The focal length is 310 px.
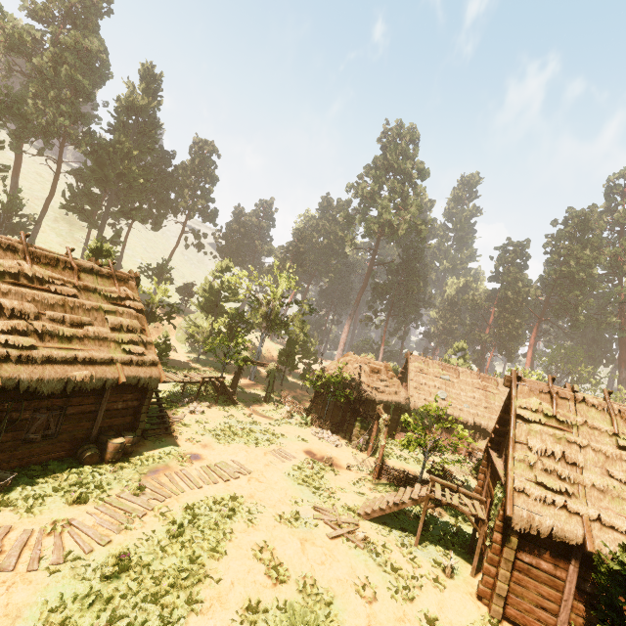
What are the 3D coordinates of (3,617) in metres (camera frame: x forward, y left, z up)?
(6.70, 6.63, -6.52)

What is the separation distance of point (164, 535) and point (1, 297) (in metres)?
9.96

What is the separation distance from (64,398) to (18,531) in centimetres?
450

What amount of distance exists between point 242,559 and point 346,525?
480cm

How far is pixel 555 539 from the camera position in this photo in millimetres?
9852

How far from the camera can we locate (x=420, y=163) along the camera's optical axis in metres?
63.7

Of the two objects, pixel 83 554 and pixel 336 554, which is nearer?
pixel 83 554

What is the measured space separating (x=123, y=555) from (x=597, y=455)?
15883mm

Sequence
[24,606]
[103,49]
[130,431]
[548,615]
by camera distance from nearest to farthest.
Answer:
[24,606]
[548,615]
[130,431]
[103,49]

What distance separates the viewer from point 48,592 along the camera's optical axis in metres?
7.39

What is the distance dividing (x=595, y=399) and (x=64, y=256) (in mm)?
23833

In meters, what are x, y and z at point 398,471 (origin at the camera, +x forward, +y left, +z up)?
(18.30, -5.00, -9.29)

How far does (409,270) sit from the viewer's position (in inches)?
2515

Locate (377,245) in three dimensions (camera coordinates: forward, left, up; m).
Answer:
(67.56, -13.83, 14.67)

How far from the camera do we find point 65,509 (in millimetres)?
9898

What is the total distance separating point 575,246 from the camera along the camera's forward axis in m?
59.0

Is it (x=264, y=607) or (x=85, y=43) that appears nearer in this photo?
(x=264, y=607)

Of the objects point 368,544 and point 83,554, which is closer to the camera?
point 83,554

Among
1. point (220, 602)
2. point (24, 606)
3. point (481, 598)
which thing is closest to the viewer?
point (24, 606)

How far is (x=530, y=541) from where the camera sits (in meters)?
10.4

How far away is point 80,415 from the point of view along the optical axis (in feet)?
41.4

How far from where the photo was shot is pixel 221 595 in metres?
8.67

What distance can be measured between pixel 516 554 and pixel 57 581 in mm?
13424
